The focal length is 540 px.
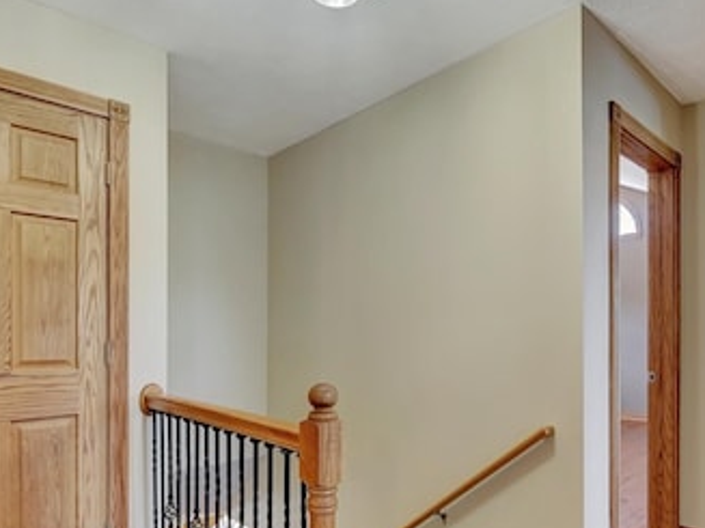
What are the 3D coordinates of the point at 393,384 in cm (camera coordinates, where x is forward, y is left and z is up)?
(276, -22, -64)

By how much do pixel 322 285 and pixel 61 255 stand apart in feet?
4.97

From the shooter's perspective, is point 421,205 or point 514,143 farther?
point 421,205

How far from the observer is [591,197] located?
2.03 meters

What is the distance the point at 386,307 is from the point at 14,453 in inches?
68.0

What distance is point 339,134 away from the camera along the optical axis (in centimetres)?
331

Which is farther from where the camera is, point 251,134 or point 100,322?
point 251,134

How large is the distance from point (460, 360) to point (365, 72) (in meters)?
1.45

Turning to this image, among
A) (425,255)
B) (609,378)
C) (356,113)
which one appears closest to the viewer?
(609,378)

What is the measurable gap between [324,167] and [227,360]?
4.66 ft

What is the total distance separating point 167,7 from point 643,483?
4.25 m

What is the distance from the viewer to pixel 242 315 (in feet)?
12.1

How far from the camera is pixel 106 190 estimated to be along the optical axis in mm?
2279

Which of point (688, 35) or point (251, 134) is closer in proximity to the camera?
point (688, 35)

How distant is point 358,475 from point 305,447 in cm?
176

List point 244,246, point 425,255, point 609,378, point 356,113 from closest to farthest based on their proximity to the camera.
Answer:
point 609,378 < point 425,255 < point 356,113 < point 244,246

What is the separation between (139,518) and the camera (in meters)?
2.16

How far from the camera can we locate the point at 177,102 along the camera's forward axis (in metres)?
3.10

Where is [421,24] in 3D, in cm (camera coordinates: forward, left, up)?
(228, -29, 94)

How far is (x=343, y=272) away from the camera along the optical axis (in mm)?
3179

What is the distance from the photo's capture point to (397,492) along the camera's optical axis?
104 inches

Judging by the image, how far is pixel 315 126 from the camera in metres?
3.39

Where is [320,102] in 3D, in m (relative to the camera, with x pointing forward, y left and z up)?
(3.06, 0.16, 0.85)
